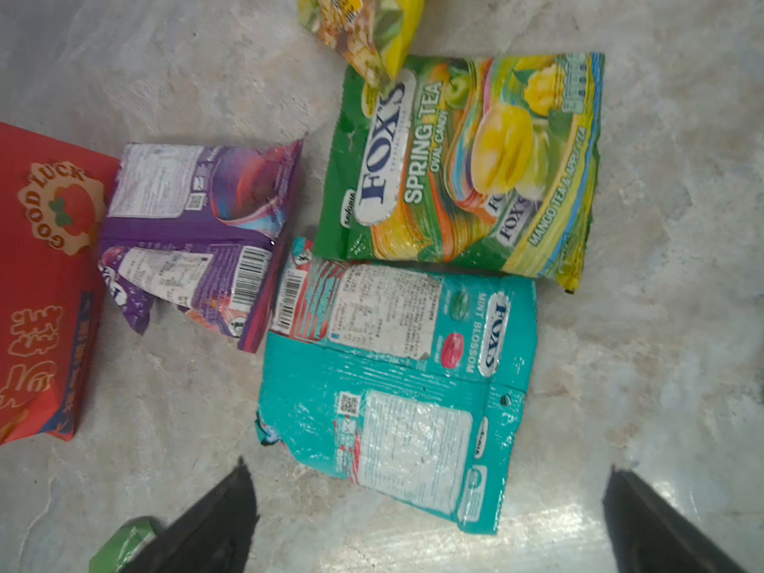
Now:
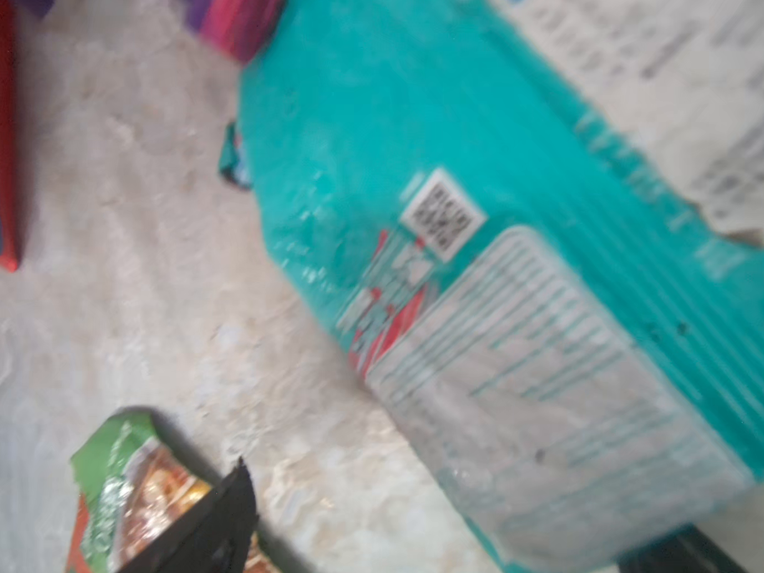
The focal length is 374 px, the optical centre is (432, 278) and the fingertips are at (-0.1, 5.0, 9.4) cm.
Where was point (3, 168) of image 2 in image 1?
[80, 383]
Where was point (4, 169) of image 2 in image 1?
[81, 383]
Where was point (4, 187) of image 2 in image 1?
[78, 392]
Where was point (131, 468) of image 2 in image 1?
[133, 555]
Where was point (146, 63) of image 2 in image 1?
[172, 329]
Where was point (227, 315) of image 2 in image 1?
[203, 451]
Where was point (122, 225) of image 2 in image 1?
[147, 408]
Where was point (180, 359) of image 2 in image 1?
[172, 481]
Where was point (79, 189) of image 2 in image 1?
[124, 389]
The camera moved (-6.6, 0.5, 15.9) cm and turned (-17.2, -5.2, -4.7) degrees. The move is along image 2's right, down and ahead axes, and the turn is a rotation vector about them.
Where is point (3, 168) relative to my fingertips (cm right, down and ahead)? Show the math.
In image 1: (80, 383)
Lens distortion: small
With the camera's turn undone = (80, 383) rotated by (17.2, 5.2, 4.7) degrees = (144, 240)
Disparity in x = 144 − 3 = 141 px
Pixels from centre = 144 − 432 = -288 px
Depth = (focal length × move right − pixels from centre × move ahead) ÷ disparity = (374 × (-6.6) − (-288) × 15.9) ÷ 141 = (-2468.4 − (-4579.2)) ÷ 141 = 2110.8 ÷ 141 = 15.0 cm
Right of the camera ≈ -17.2 cm
Down from the camera ≈ -4.2 cm
Offset = (right, down, depth) − fingertips = (-17.2, -4.2, 15.0) − (-0.1, 5.0, 9.4) = (-17.1, -9.2, 5.6) cm
If I closed now, would that point be between the fingertips? no
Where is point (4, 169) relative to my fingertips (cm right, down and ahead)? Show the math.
In image 1: (81, 383)
Lens distortion: small
With the camera's turn undone = (81, 383) rotated by (17.2, 5.2, 4.7) degrees = (145, 240)
Disparity in x = 145 − 4 = 141 px
Pixels from centre = 145 − 432 = -287 px
Depth = (focal length × move right − pixels from centre × move ahead) ÷ disparity = (374 × (-6.6) − (-287) × 15.9) ÷ 141 = (-2468.4 − (-4563.3)) ÷ 141 = 2094.9 ÷ 141 = 14.9 cm
Right of the camera ≈ -17.1 cm
Down from the camera ≈ -4.1 cm
Offset = (right, down, depth) − fingertips = (-17.1, -4.1, 14.9) − (-0.1, 5.0, 9.4) = (-17.0, -9.1, 5.5) cm
If I closed now, would that point be between the fingertips? no
